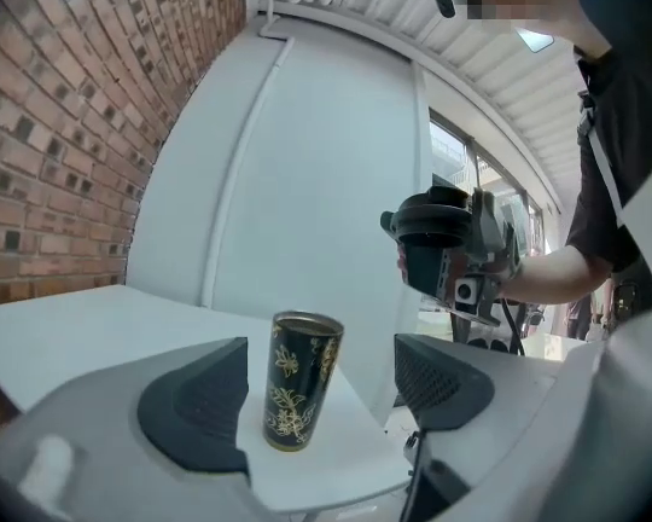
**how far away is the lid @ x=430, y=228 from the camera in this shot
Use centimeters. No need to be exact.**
14 cm

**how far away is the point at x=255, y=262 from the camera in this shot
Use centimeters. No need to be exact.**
67 cm

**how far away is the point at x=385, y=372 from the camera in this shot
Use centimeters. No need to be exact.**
84 cm

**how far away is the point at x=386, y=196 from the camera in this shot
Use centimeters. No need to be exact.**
82 cm

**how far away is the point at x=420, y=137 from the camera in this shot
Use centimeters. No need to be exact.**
87 cm

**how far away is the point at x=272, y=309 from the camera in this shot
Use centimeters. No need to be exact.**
69 cm

